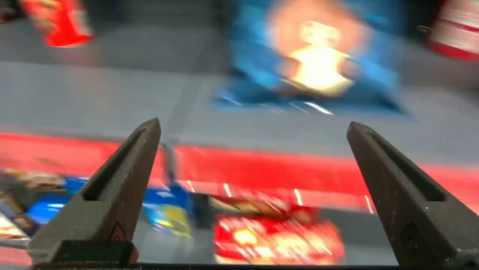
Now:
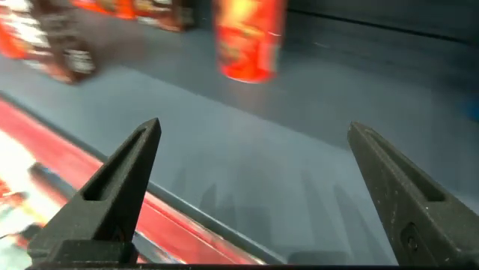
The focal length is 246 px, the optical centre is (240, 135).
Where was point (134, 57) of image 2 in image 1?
out of view
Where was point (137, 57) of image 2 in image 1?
out of view
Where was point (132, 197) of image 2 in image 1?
on the gripper
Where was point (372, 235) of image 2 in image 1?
[151, 118]
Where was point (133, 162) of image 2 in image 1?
on the gripper
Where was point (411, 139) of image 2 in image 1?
[199, 61]
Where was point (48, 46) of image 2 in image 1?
out of view
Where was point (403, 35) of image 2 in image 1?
out of view
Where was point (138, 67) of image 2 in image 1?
out of view
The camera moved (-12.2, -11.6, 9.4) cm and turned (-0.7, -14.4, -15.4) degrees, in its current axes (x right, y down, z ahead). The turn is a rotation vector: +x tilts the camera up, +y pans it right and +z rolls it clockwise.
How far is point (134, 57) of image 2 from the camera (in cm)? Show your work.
In image 1: out of view, so can't triangulate
Estimated depth ≈ 39.8 cm
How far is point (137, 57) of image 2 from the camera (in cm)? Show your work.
In image 1: out of view, so can't triangulate
Estimated depth ≈ 39.8 cm
